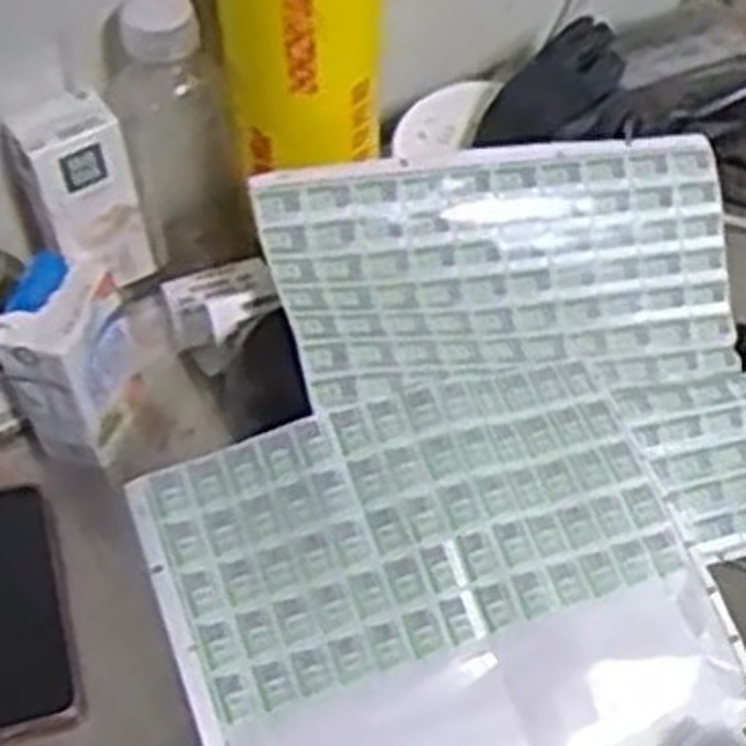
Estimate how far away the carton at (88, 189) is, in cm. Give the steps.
Edge pixels: (52, 97), (121, 287)
Real span ≈ 12.1 cm
Span in pixels = √((121 − 52)² + (287 − 97)²) = 202 px
Focal length ≈ 1280 px
Depth = focal length × real span ÷ span in pixels = 1280 × 12.1 ÷ 202 = 76.7 cm
